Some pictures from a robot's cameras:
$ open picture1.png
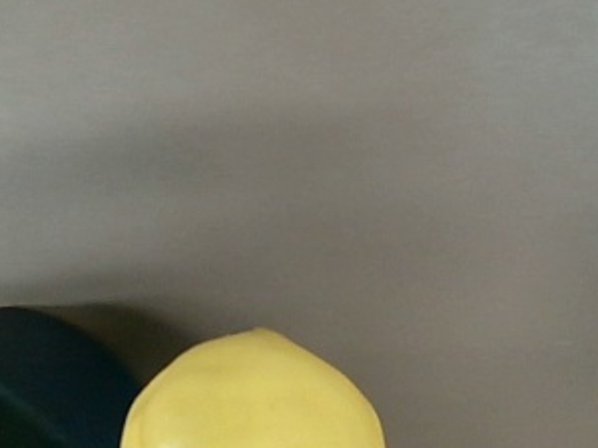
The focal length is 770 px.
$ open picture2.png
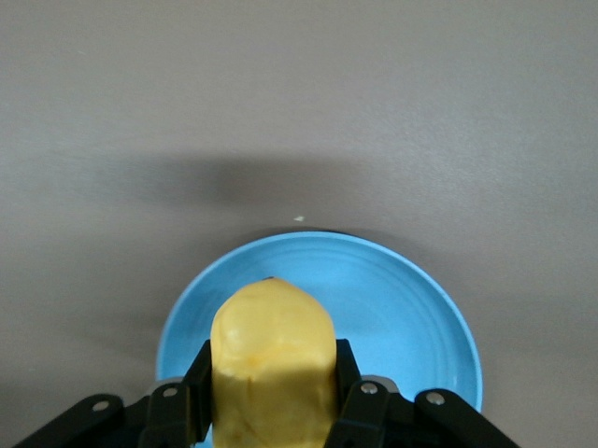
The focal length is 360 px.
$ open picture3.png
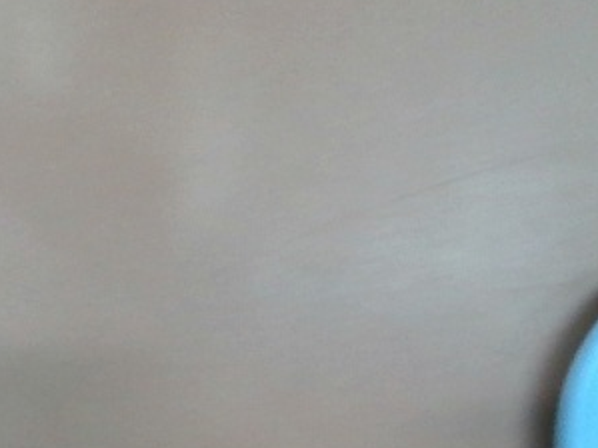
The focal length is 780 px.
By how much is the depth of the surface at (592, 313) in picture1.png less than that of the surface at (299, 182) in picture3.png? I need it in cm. 6.1
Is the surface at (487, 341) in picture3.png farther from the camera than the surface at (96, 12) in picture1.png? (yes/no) yes
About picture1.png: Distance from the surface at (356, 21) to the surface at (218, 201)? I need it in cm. 10.2
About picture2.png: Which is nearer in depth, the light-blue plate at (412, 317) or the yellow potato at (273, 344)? yellow potato
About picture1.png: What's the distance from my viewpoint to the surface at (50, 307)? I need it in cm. 38.0
